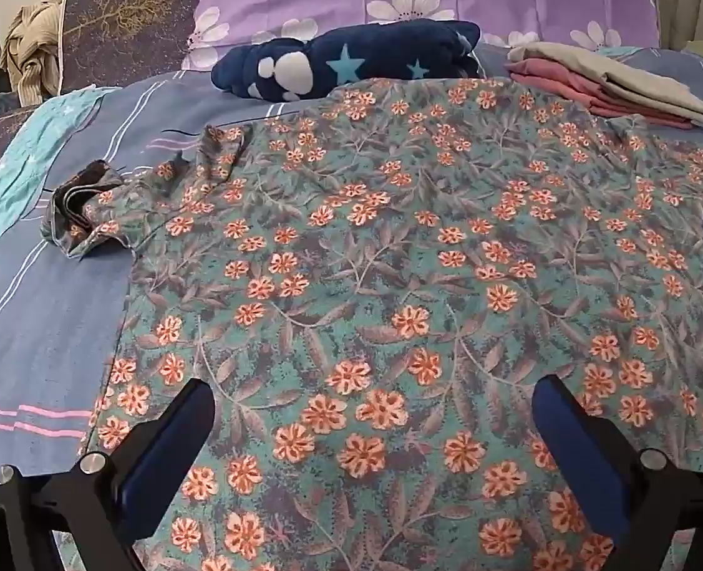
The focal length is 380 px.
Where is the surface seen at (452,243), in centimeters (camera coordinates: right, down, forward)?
(6.4, -2.7, 23.7)

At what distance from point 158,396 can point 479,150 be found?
1.031ft

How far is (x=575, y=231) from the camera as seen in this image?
9.28 inches

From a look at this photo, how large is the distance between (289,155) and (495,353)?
25.1 centimetres

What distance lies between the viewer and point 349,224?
255mm

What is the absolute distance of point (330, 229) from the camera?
0.838 feet

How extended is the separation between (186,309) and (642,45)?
137.3cm

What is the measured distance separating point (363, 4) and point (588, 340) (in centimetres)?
98.9

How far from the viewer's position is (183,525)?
0.453ft

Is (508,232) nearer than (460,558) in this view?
No

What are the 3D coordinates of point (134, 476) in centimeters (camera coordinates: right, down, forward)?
(-4.7, 4.1, 6.4)

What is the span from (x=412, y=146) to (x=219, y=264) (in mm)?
187

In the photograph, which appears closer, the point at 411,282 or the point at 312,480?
the point at 312,480

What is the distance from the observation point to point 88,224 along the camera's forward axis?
0.314m

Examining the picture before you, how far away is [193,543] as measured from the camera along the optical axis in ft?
0.432

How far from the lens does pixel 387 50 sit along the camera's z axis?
1.268ft

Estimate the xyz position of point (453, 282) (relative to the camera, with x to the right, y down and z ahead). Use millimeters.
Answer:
(57, -1, 210)

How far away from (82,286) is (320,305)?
215mm

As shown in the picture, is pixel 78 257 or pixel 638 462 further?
pixel 78 257

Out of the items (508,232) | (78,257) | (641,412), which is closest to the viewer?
(641,412)

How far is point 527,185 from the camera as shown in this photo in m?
0.279

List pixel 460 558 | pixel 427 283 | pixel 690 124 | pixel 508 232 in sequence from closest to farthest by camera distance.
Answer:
pixel 460 558 < pixel 427 283 < pixel 508 232 < pixel 690 124

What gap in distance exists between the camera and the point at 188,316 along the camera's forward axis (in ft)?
0.697
